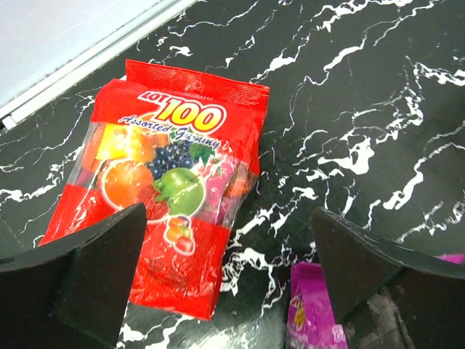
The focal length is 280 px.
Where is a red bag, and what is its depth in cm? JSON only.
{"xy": [163, 189], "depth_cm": 20.4}
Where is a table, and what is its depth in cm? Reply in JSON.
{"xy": [378, 88], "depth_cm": 28.8}
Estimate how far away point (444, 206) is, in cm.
26.6
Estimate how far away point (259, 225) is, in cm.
25.7
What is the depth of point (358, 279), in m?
0.10
